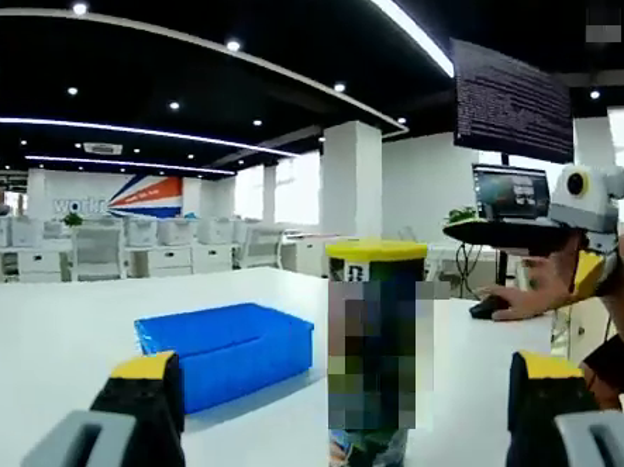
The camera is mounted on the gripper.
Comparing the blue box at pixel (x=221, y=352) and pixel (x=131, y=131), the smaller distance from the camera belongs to the blue box at pixel (x=221, y=352).
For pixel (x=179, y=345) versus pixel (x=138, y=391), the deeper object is pixel (x=179, y=345).
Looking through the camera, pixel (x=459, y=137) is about 0.75 m away.
